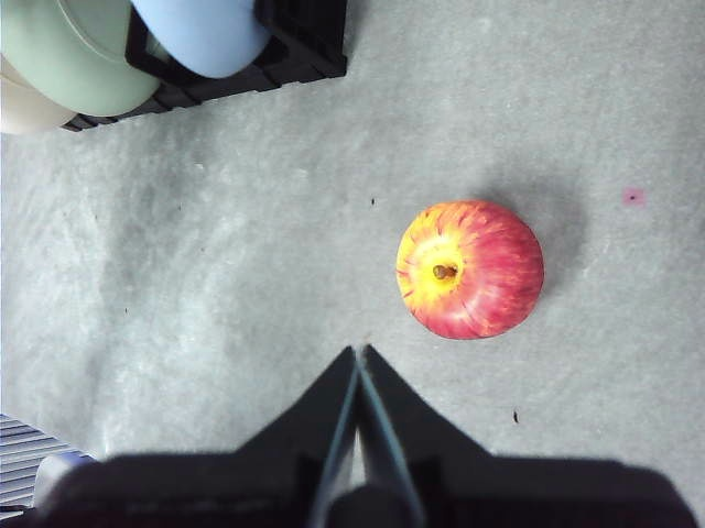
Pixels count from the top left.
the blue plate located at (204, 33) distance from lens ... 0.29 meters
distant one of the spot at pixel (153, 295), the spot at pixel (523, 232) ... The spot at pixel (153, 295)
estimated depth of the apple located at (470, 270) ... 0.23 meters
